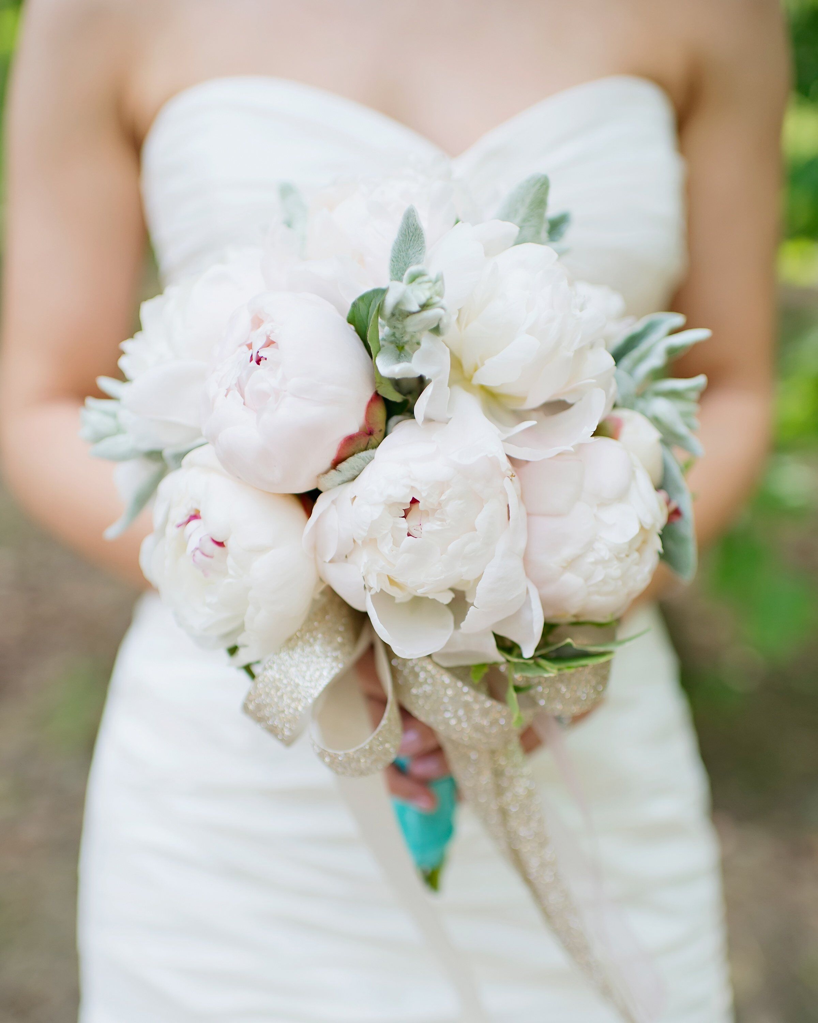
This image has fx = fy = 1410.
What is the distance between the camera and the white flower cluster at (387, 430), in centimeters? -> 59.4 cm
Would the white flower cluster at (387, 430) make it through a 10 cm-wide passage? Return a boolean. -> false
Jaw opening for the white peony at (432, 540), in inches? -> 3.9 in
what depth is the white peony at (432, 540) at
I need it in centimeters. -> 55.7 cm
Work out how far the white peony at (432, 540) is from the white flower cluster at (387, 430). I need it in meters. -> 0.062 m
